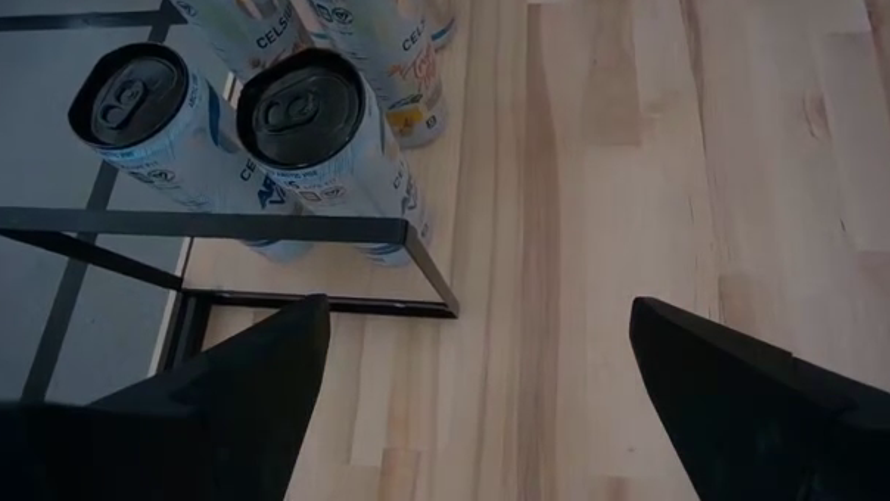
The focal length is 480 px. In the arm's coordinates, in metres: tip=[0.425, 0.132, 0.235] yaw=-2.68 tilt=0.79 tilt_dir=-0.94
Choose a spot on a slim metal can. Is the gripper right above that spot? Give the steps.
Slim metal can: pixel (232, 2)
Where the gripper would land: (528, 412)
Offset right in the picture ≈ -0.134 m
Offset up in the picture ≈ 0.188 m
Picture right, in the arm's axes = (cos(yaw), sin(yaw)) = (cos(-2.68), sin(-2.68)) = (-0.895, -0.445)
Picture up, in the arm's axes = (-sin(yaw), cos(yaw)) = (0.445, -0.895)
Move = offset right × picture right + offset up × picture up = -0.134 × (-0.895, -0.445) + 0.188 × (0.445, -0.895) = (0.204, -0.109) m
Target = tip + move = (0.425, 0.132) + (0.204, -0.109) = (0.629, 0.023) m
Length of the move = √(0.204² + (-0.109)²) = 0.231 m
Lined up (within 0.02 m)? 0.231 ≥ 0.02, so no
